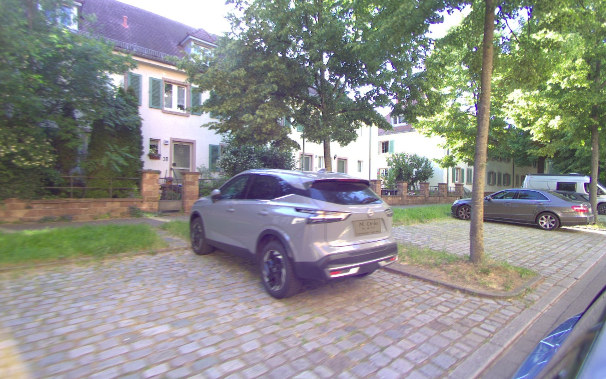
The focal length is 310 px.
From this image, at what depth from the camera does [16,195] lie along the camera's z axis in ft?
28.1

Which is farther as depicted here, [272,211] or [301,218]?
[272,211]

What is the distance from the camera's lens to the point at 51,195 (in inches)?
367

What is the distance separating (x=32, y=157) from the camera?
8362 mm

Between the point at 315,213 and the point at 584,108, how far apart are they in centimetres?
1486

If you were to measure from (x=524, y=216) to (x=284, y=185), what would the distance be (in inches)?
466

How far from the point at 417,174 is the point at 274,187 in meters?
24.7

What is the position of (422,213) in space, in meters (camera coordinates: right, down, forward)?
(5.10, 1.12, 12.90)

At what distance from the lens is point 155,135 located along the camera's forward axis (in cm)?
1461

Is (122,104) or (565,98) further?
(565,98)

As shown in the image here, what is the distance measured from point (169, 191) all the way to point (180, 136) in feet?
9.24

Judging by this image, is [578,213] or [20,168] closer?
[20,168]

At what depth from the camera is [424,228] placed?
405 inches

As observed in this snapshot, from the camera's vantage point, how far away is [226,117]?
33.0 ft

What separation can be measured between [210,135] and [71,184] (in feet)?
23.6

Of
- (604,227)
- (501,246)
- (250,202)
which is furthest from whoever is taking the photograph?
(604,227)

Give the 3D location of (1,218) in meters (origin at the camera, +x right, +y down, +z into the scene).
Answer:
(-7.92, 0.83, 8.34)

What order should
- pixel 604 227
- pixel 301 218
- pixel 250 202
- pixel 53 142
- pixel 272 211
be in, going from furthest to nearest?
pixel 604 227 > pixel 53 142 > pixel 250 202 > pixel 272 211 > pixel 301 218

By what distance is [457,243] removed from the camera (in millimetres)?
7878

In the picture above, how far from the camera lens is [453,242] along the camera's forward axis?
7918 millimetres

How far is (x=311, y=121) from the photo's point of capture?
9.56m

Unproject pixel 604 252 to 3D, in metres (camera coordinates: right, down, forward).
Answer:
(7.42, 1.56, 7.61)

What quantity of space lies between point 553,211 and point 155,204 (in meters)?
14.2
